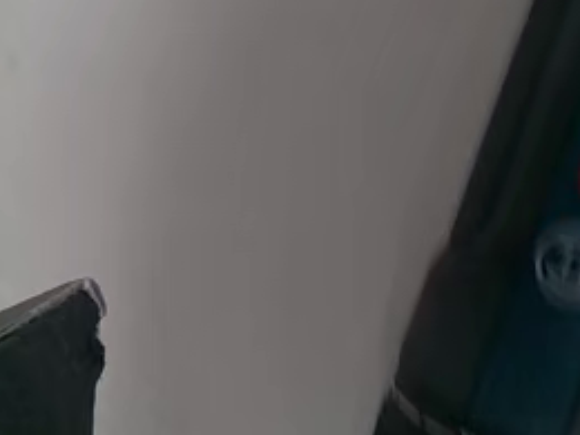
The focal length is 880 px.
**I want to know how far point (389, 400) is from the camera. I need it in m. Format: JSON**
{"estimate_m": 0.143}

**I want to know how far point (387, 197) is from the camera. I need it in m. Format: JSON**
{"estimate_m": 0.169}

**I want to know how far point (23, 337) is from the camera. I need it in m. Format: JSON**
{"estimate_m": 0.086}

